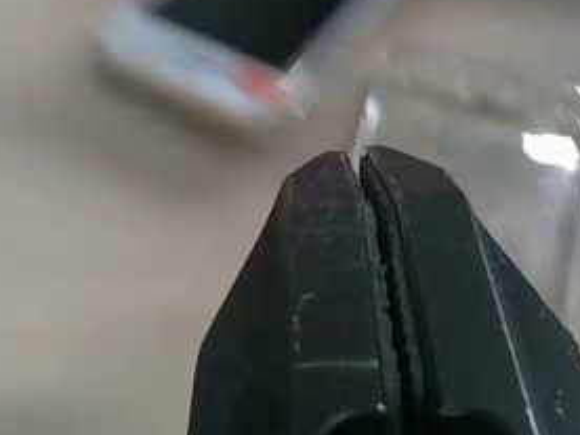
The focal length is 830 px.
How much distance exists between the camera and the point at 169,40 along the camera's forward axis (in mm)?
224

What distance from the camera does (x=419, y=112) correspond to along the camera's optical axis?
0.212m

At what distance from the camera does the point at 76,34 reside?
22.5 cm

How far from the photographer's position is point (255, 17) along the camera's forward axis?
0.227 meters

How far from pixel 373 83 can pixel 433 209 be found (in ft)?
0.475

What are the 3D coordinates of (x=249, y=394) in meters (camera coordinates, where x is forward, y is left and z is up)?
(0.063, 0.003, -0.013)

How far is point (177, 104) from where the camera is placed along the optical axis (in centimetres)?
21.2

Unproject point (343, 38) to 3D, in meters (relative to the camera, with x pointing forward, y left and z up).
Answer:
(0.225, -0.015, 0.049)

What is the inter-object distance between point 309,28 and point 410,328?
171 millimetres

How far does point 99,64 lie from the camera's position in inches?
8.64

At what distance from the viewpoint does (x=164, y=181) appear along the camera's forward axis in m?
0.199

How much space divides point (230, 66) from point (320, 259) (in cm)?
15.5

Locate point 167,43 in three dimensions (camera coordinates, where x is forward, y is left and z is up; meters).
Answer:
(0.223, 0.033, 0.048)

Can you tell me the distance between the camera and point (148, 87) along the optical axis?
215mm

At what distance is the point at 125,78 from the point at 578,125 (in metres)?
0.118

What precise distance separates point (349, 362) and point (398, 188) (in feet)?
0.073

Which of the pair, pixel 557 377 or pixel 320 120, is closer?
pixel 557 377

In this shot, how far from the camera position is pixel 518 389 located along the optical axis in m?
0.063
